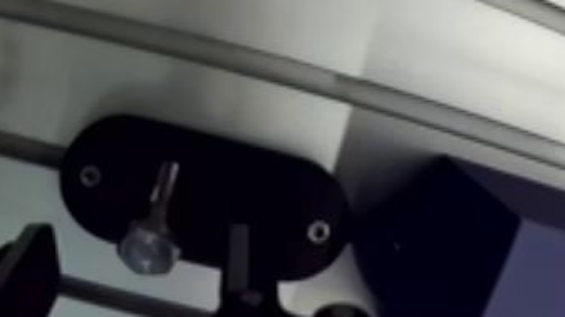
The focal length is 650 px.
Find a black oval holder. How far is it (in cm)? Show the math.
Pixel: (250, 187)
Opposite edges: (61, 163), (347, 235)
Apparent size = √((347 − 61)² + (235 − 163)²) = 295 px
True size ≈ 10.5 cm
Distance = focal length × true size ÷ apparent size = 650 × 10.5 ÷ 295 = 23.1 cm
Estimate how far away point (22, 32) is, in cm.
21.2
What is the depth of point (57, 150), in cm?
22.9
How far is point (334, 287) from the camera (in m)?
0.245
